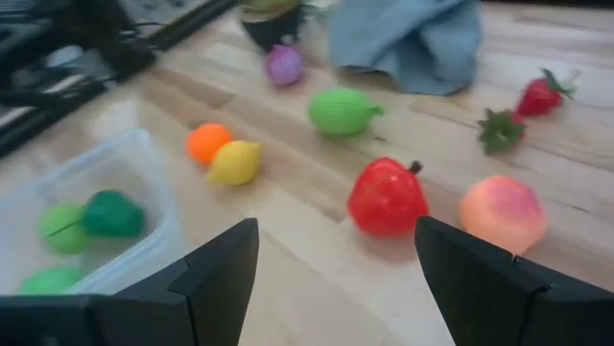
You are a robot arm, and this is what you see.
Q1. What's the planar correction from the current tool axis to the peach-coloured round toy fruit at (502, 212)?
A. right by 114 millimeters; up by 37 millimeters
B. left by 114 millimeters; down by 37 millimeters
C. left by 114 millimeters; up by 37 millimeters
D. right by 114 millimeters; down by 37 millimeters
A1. D. right by 114 millimeters; down by 37 millimeters

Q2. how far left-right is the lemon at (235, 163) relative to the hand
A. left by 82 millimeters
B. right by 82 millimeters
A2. A. left by 82 millimeters

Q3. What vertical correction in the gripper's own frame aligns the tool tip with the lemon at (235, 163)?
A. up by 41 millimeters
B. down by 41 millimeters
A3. B. down by 41 millimeters

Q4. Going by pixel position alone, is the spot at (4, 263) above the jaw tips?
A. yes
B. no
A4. B. no

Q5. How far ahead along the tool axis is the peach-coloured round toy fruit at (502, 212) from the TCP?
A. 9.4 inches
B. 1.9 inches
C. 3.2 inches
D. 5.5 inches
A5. C. 3.2 inches

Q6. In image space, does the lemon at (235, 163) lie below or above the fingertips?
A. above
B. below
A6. A. above

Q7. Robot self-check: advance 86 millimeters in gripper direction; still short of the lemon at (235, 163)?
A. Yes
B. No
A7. A. Yes

